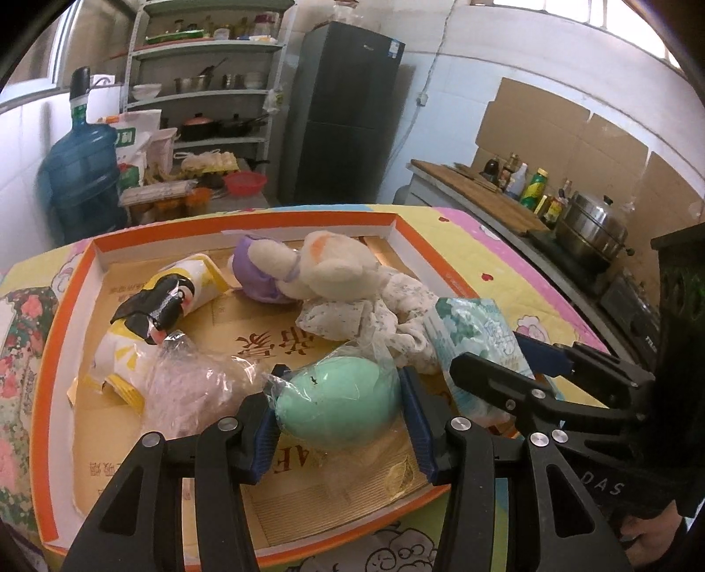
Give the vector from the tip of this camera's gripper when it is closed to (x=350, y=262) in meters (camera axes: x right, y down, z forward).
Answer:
(0.001, -0.053, 0.001)

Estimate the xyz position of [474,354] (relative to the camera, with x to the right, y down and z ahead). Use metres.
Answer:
(0.068, 0.029, 0.133)

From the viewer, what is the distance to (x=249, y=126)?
1457 millimetres

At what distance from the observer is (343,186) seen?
1898mm

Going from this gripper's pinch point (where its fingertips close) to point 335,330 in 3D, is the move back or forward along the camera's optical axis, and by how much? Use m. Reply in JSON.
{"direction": "forward", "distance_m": 0.022}

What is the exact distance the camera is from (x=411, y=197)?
1.116 meters

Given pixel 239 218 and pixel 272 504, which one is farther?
pixel 239 218

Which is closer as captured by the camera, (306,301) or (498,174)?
(306,301)

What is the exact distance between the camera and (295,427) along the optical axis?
8.6 cm

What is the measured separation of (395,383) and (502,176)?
1447 mm

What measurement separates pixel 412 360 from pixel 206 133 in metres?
1.884

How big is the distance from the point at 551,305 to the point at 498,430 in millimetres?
254

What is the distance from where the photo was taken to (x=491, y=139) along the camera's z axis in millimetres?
1137

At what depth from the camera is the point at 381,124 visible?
1.645m

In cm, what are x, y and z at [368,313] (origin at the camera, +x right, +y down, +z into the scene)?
(1.1, 0.7, 14.8)

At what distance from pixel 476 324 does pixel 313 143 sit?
1.761 metres

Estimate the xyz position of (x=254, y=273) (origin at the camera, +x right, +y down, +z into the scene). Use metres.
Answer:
(-0.055, -0.016, 0.152)

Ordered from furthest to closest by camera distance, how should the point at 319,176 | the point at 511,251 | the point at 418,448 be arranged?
the point at 319,176 → the point at 511,251 → the point at 418,448

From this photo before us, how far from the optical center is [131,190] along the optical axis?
0.619m

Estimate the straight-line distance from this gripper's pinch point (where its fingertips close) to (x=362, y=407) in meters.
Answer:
0.038

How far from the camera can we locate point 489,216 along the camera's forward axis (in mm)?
764

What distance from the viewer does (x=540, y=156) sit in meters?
0.926

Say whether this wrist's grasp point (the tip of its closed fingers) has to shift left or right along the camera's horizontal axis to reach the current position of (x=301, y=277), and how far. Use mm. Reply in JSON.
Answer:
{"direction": "left", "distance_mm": 24}

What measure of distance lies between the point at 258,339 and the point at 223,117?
81.02 inches

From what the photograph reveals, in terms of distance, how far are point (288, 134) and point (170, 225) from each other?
192.4 centimetres

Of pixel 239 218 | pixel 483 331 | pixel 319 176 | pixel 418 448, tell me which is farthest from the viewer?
pixel 319 176

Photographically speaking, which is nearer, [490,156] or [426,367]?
[426,367]
